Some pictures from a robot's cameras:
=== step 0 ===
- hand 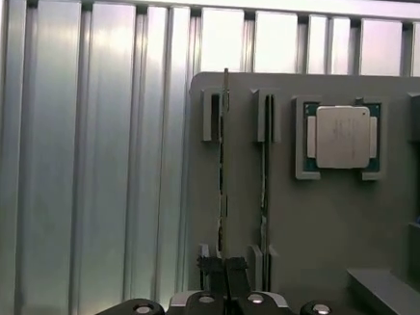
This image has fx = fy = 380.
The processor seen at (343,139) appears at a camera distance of 0.262 m.
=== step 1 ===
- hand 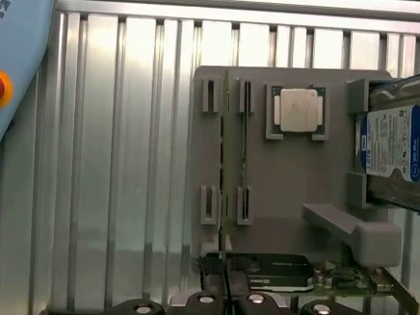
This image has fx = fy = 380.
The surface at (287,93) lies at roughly 0.381 m from the camera.
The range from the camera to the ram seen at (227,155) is 0.392 m.
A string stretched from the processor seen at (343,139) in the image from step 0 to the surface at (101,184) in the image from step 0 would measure 0.175 m.
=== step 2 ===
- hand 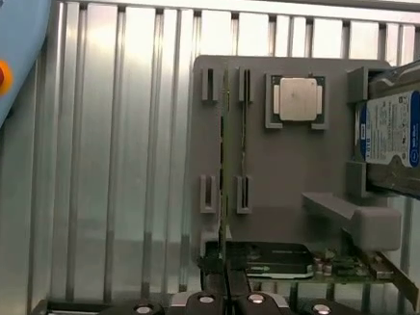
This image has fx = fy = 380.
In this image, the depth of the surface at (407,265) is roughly 0.414 m.
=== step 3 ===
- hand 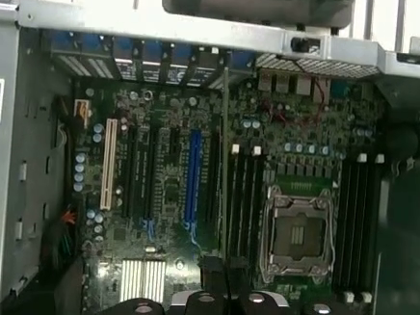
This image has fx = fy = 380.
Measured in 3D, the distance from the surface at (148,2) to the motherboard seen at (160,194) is 0.198 m.
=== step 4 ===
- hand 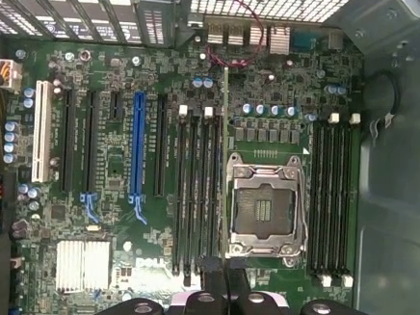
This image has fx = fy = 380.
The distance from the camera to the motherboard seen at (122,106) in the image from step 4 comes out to 0.336 m.
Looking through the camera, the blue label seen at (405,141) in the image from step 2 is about 0.299 m away.
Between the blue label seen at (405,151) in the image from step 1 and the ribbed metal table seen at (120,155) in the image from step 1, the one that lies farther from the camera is the ribbed metal table.
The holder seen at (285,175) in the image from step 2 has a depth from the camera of 0.397 m.
